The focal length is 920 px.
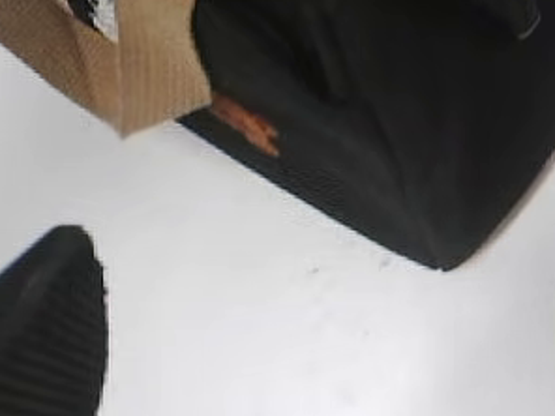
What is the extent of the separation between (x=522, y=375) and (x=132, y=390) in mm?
150

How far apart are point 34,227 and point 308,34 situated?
21.5 centimetres

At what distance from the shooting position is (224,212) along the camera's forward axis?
37.7 cm

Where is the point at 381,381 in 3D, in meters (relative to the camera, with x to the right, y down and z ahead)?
(0.038, 0.063, 0.343)

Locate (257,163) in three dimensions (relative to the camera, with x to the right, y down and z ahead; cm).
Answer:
(-0.7, -1.7, 35.0)

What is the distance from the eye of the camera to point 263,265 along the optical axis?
0.367m

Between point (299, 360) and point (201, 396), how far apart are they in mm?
41

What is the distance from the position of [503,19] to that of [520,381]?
0.130 metres

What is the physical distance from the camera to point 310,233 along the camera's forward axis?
363 mm

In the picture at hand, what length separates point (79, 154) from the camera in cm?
40.3

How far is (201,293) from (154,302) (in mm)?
20

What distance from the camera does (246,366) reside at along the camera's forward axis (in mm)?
362

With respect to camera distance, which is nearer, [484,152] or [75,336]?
[75,336]

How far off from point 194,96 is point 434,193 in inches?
3.21

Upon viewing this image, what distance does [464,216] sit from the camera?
31.2 cm

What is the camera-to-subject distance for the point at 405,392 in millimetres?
339

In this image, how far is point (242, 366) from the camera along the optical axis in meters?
0.362

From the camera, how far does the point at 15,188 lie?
41.1cm

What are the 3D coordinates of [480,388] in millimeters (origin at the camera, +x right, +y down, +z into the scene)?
(72, 64, 331)
